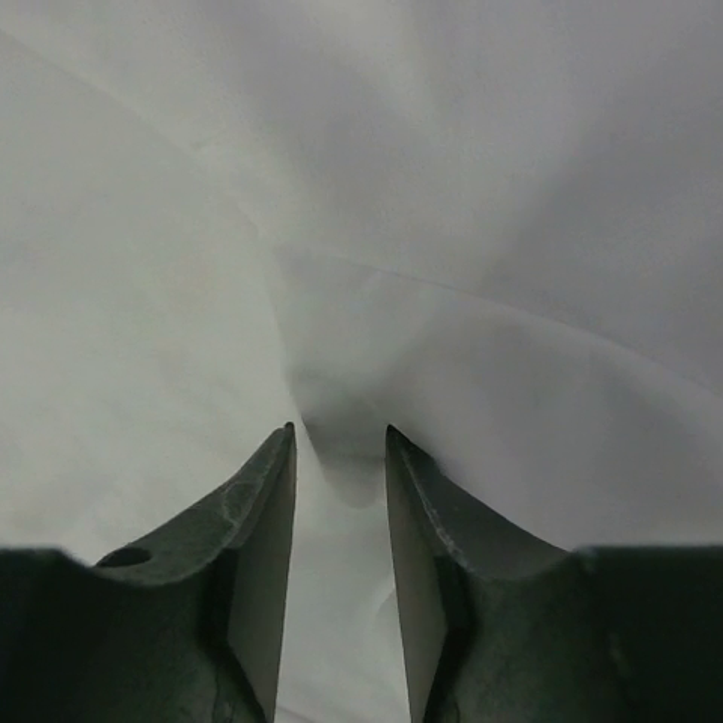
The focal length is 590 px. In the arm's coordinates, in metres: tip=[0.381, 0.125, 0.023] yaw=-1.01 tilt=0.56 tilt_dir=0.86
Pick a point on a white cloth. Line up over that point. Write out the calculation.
White cloth: at (521, 232)
Where the gripper would land: (347, 424)
Offset right in the image ≈ 0.041 m
Offset up in the image ≈ 0.052 m
Image right, in the arm's axes = (cos(yaw), sin(yaw)) = (cos(-1.01), sin(-1.01)) = (0.532, -0.847)
Image up, in the arm's axes = (-sin(yaw), cos(yaw)) = (0.847, 0.532)
Move = offset right * image right + offset up * image up = 0.041 * (0.532, -0.847) + 0.052 * (0.847, 0.532) = (0.066, -0.007) m
New position = tip + move = (0.381, 0.125) + (0.066, -0.007) = (0.447, 0.118) m
Length of the move = sqrt(0.066^2 + (-0.007)^2) = 0.066 m
Lined up before moving (within 0.02 m)? 0.066 >= 0.02, so no
